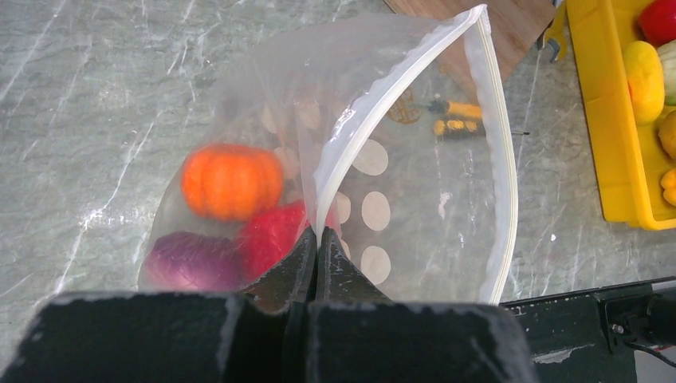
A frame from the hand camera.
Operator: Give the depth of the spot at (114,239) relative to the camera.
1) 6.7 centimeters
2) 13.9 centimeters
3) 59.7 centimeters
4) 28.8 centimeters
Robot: 4) 28.8 centimeters
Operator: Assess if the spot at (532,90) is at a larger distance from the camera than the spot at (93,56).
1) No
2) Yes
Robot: 2) Yes
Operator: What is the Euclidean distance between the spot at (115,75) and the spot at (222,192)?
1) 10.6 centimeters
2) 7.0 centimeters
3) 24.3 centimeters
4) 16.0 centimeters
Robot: 4) 16.0 centimeters
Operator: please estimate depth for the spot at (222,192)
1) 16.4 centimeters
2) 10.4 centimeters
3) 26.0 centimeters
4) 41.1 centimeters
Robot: 3) 26.0 centimeters
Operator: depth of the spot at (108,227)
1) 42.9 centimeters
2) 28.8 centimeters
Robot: 2) 28.8 centimeters
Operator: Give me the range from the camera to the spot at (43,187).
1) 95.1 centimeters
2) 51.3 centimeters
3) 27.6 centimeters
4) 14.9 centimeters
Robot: 3) 27.6 centimeters
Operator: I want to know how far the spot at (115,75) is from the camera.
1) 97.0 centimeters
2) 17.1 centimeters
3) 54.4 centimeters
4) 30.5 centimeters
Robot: 4) 30.5 centimeters
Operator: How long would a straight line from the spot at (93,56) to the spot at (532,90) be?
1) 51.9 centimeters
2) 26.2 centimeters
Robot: 1) 51.9 centimeters
